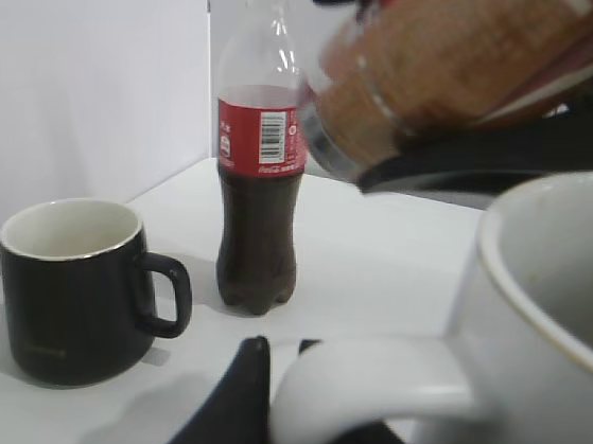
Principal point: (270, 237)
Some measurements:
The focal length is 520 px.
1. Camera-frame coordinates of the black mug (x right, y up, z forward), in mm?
[-110, -31, 295]
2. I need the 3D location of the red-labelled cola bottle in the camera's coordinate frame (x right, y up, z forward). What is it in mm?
[-8, 31, 351]
